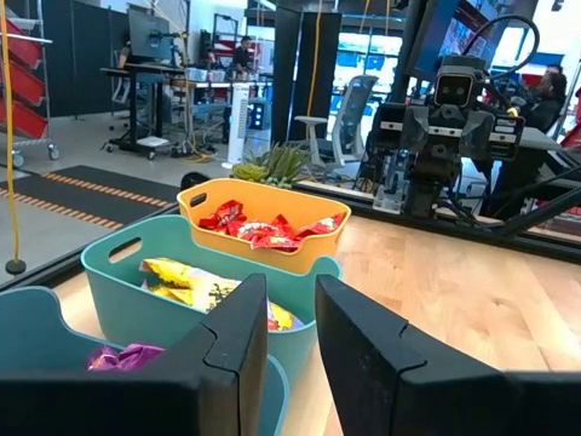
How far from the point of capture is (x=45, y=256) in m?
2.062

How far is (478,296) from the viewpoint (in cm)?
51.8

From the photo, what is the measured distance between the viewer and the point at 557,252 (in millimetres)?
681

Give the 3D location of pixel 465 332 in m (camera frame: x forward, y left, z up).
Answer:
(0.434, -0.187, -0.123)

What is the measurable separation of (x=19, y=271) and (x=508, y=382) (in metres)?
1.605

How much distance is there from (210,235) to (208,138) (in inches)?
186.03

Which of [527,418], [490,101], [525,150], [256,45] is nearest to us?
[527,418]

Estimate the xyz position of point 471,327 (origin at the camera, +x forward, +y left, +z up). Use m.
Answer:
(0.443, -0.198, -0.121)

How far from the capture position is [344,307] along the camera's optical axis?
0.083m

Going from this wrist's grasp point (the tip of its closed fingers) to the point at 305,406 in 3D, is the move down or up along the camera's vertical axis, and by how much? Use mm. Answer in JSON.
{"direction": "down", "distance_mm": 124}

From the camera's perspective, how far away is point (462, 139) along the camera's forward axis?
20.19 inches

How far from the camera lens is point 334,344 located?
3.45 inches

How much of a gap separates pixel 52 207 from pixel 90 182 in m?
0.661

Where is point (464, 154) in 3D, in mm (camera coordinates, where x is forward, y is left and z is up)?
(528, -225, 83)

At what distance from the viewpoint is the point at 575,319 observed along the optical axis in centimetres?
49.8

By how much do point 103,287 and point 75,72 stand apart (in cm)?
508.9

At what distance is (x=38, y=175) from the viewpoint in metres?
3.282

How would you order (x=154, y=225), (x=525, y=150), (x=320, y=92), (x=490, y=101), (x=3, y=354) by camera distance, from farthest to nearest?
1. (x=320, y=92)
2. (x=525, y=150)
3. (x=490, y=101)
4. (x=154, y=225)
5. (x=3, y=354)

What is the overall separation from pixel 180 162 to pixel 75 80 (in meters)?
1.640

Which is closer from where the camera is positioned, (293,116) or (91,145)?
(293,116)

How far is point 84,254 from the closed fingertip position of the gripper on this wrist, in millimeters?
262

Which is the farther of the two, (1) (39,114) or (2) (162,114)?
(2) (162,114)

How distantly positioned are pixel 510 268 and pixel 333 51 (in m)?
3.237

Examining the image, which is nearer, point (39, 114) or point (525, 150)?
point (525, 150)

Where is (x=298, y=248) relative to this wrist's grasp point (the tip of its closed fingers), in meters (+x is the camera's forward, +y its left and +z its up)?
(0.314, -0.005, -0.013)

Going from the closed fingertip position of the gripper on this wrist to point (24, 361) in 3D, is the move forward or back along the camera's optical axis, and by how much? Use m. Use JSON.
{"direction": "forward", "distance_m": 0.144}

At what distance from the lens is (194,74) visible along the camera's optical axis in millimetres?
4408
